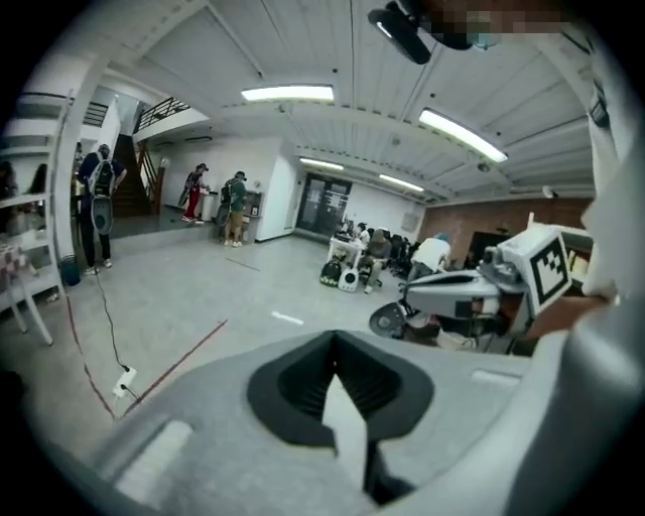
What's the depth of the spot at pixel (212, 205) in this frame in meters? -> 3.37 m
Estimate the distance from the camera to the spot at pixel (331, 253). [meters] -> 2.69 m
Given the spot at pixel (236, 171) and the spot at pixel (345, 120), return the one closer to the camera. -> the spot at pixel (345, 120)
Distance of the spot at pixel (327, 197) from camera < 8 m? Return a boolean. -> true
